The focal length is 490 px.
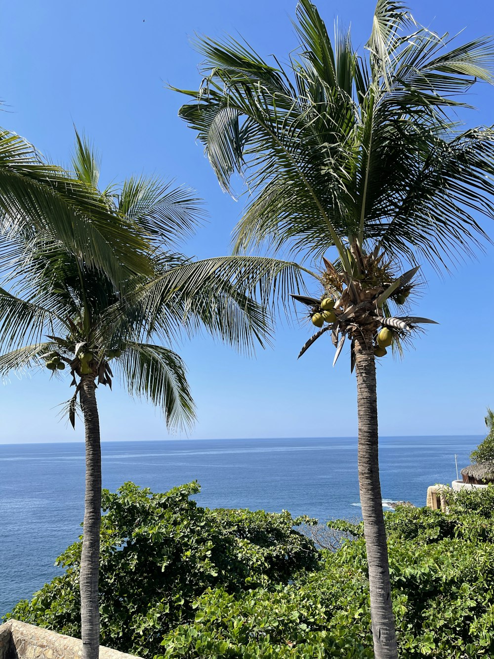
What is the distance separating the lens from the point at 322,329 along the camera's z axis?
15.5 feet

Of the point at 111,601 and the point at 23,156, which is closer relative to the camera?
the point at 23,156

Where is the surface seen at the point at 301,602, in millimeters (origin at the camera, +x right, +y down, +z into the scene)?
(649, 3276, 5906)

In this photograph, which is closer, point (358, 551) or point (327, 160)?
point (327, 160)

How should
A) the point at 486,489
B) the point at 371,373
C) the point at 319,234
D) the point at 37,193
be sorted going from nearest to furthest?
the point at 37,193, the point at 371,373, the point at 319,234, the point at 486,489

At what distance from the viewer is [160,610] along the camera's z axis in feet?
25.6

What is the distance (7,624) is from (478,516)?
28.0 feet

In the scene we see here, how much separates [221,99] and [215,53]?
38 cm

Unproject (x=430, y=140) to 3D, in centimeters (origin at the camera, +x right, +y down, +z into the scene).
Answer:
(166, -171, 446)

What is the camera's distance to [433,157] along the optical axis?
4699 millimetres

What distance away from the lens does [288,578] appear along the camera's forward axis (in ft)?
32.5

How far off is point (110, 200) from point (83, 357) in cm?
231

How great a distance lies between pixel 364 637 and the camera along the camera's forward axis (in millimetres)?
5270

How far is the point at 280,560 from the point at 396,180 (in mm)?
8046

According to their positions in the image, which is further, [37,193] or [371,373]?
[371,373]

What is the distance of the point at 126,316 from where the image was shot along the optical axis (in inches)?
224

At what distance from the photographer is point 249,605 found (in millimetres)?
5789

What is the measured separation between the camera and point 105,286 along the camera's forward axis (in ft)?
23.0

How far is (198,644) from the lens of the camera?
4.81 metres

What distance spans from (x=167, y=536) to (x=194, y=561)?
642 mm

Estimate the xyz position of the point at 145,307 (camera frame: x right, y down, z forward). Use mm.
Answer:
(-1063, -228, 5156)

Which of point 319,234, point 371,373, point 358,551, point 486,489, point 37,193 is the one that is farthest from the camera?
point 486,489

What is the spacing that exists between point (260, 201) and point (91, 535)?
15.7 ft
